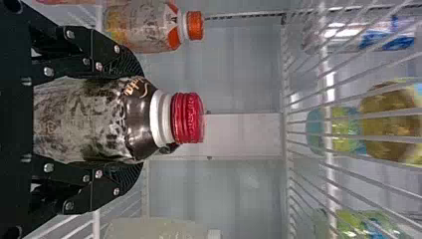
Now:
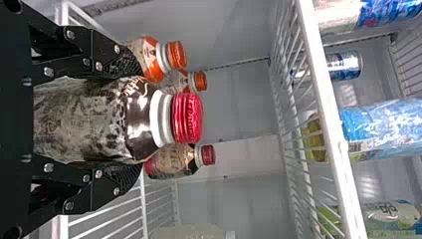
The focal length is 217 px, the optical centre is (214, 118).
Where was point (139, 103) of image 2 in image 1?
moved
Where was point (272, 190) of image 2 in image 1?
[264, 179]
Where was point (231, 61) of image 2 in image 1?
[235, 11]
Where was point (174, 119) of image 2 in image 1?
moved
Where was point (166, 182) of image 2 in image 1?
hidden
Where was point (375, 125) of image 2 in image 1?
out of view
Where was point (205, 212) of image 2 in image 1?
[181, 197]
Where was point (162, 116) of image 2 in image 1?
moved
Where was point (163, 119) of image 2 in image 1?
moved
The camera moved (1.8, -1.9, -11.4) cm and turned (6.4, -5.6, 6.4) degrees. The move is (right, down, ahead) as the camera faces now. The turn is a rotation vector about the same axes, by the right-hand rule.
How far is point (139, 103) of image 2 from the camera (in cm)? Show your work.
Match in image 1: it moved, so can't triangulate
Depth ~ 15.0 cm
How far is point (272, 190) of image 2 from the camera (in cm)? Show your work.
Match in image 1: (264, 179)
Lens distortion: small
Without the rotation = (264, 179) rotated by (-6.4, 5.6, -6.4) degrees = (298, 201)
Parallax in x = 298 - 272 = 26 px
Pixels from centre = 298 - 214 = 84 px
Depth = (focal length * move right - pixels from centre * move ahead) / parallax = (217 * 1.8 - 84 * (-11.4)) / 26 = (390.6 - (-957.6)) / 26 = 1348.2 / 26 = 51.9 cm
